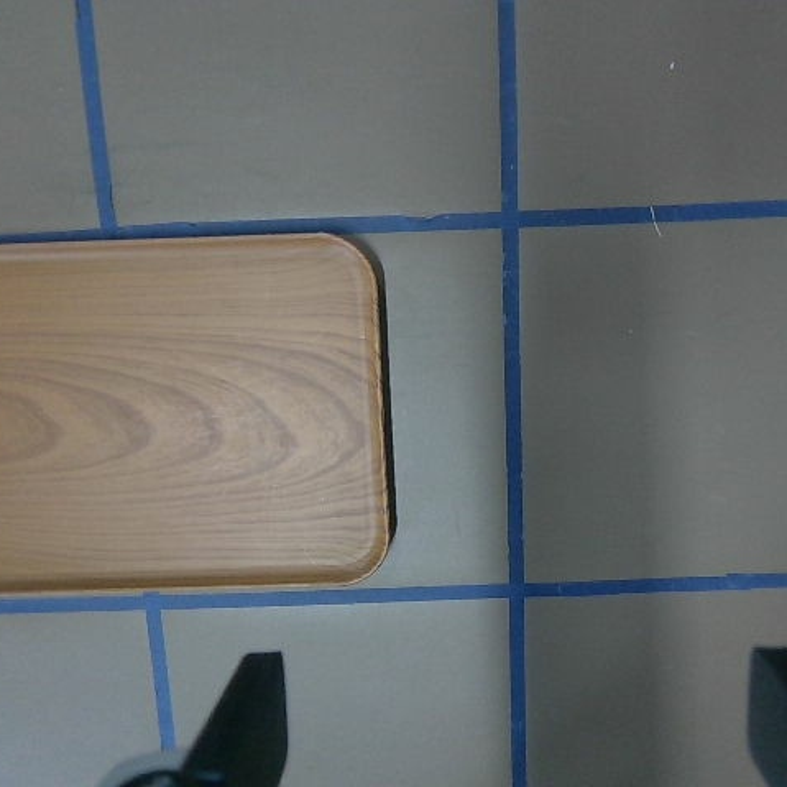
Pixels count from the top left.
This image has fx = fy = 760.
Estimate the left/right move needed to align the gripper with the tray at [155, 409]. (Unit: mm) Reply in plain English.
The lateral move that lines the hand up with the tray at [155, 409] is 200 millimetres left.
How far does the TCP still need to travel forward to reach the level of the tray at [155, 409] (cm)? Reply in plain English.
To be level with the tray at [155, 409], the gripper must still advance 32.0 centimetres.
